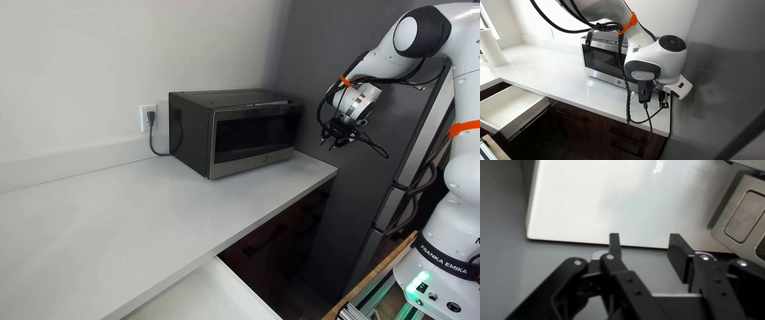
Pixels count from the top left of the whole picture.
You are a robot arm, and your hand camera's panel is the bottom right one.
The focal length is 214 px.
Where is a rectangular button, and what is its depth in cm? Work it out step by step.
Pixel: (747, 216)
Endpoints: (737, 209), (756, 222)
Span in the image = √((756 − 737)² + (222 − 209)²) = 23 px
True span ≈ 2.9 cm
Depth = focal length × true span / span in the image = 214 × 2.9 / 23 = 27.0 cm
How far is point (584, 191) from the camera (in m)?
0.24
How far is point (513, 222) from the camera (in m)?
0.28
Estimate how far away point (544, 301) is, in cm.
8.9
